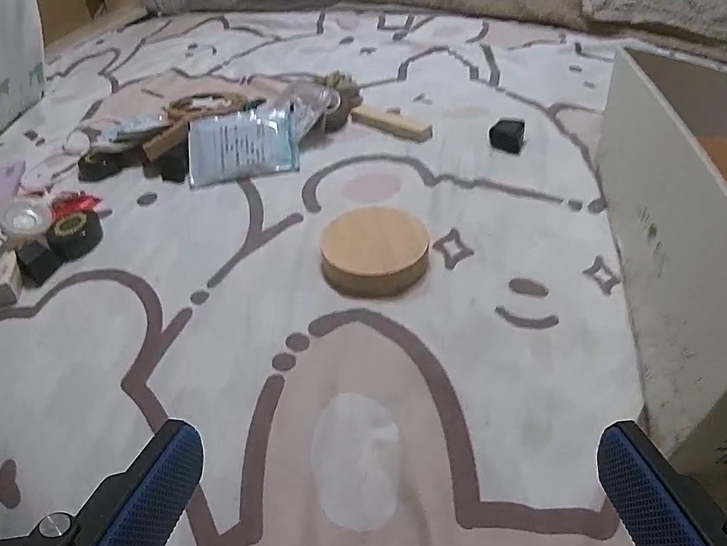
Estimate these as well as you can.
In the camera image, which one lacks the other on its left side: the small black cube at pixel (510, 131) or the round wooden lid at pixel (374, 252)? The round wooden lid
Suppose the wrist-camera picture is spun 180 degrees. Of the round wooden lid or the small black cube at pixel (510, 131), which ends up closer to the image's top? The round wooden lid
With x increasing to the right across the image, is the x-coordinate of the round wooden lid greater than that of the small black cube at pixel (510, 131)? No
